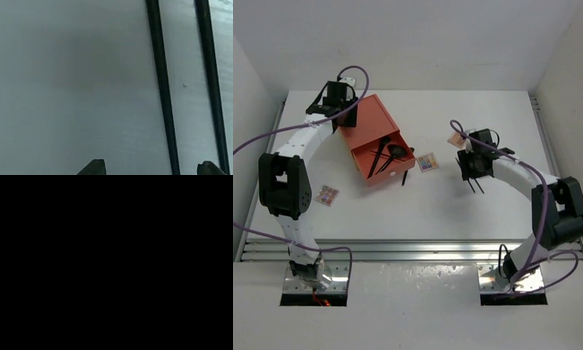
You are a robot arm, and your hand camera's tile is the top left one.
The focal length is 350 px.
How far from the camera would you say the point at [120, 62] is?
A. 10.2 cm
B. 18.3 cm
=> B
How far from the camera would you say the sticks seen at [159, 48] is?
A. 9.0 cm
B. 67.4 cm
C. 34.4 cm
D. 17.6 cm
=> D
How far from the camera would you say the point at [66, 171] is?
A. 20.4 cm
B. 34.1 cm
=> A
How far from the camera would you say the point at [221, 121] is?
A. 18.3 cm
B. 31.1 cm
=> A
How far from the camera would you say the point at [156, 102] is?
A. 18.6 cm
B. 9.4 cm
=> A
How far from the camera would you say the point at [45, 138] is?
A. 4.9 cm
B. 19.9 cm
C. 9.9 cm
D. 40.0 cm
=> B
